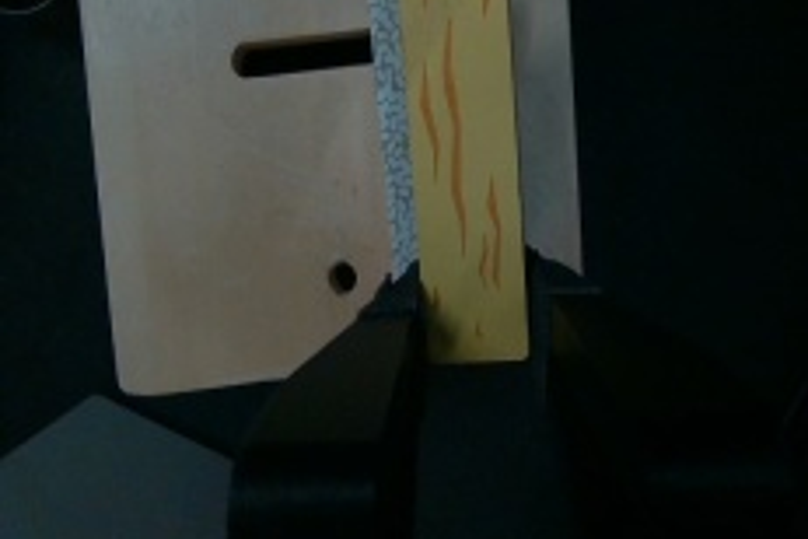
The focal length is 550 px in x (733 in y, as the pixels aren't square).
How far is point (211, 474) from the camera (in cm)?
25.8
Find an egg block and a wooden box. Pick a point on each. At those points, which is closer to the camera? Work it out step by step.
Egg block: pixel (463, 106), depth ≈ 11.9 cm
Wooden box: pixel (229, 89), depth ≈ 16.5 cm
Depths: 11.9 < 16.5
Closer to the camera: egg block
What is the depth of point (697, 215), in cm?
29.7
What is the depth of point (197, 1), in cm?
16.3
